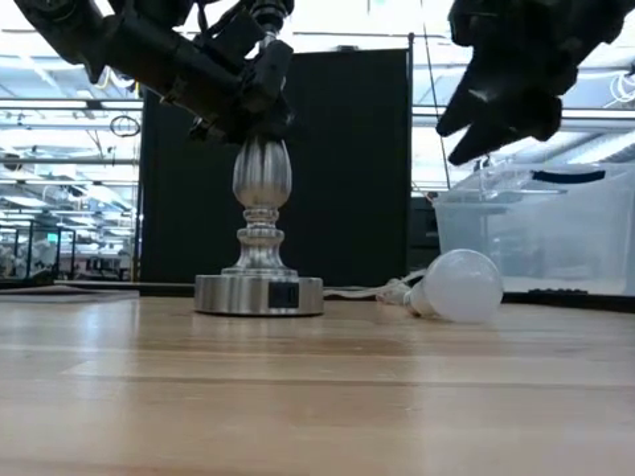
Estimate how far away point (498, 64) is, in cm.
30.8
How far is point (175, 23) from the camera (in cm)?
41.0
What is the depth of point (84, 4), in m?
0.365
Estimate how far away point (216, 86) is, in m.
0.394
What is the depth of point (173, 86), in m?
0.380
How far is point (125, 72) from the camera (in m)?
0.382
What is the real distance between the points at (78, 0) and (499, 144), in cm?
37.8
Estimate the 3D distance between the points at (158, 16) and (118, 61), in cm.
6.5
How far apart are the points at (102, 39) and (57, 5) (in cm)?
4.2
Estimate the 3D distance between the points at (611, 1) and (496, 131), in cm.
10.9
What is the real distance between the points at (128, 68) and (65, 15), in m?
0.065
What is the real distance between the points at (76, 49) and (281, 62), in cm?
19.3
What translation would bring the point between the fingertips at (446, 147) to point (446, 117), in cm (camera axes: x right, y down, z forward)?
-1.2, -1.7, -3.0
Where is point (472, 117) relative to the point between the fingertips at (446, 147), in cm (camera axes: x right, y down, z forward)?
0.3, -1.4, -3.9
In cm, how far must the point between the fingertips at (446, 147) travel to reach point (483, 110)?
4.7
